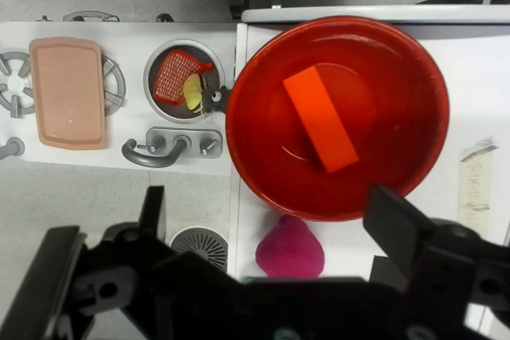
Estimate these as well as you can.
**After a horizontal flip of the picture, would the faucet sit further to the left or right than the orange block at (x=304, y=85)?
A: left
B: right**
B

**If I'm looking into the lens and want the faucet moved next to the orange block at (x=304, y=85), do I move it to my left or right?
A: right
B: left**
B

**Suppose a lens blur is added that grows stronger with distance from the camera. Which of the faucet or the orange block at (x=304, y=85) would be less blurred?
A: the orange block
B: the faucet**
A

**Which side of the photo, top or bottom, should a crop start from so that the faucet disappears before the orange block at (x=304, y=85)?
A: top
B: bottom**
B

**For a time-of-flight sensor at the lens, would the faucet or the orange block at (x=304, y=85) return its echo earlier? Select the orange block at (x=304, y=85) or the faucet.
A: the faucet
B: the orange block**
B

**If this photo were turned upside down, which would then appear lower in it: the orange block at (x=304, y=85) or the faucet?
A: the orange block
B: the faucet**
A

